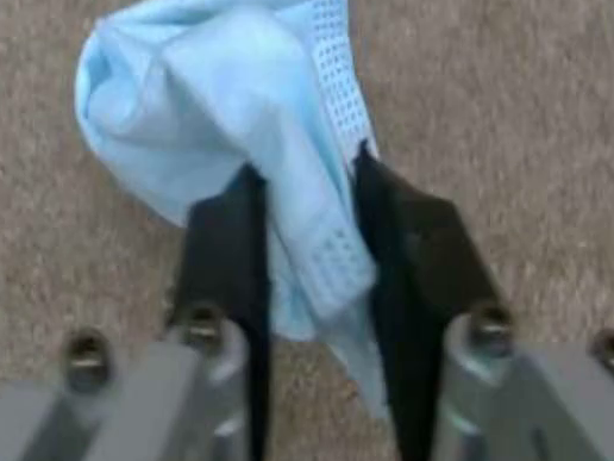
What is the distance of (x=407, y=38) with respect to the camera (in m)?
0.17

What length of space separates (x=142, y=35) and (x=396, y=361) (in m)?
0.07

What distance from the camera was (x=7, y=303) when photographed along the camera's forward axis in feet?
0.48

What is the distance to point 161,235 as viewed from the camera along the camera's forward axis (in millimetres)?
152

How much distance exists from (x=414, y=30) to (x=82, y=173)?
96 millimetres

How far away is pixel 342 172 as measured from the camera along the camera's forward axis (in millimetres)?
124

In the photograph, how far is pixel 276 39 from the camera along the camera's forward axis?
12.0cm

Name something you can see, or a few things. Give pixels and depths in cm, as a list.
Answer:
- bunched mask [225,81]: 11.6 cm

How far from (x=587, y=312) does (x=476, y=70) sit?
6.1 cm

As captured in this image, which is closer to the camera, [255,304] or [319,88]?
[255,304]

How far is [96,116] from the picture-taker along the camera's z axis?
12.2 cm

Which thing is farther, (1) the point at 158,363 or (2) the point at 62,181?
(2) the point at 62,181

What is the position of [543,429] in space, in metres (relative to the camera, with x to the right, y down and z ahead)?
(0.029, 0.018, 0.075)

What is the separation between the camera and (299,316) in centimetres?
12.7

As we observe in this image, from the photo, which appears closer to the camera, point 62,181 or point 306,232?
point 306,232

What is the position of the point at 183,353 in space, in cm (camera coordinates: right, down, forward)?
(-1.6, 1.2, 7.6)

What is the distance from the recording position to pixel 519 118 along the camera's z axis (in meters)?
0.17
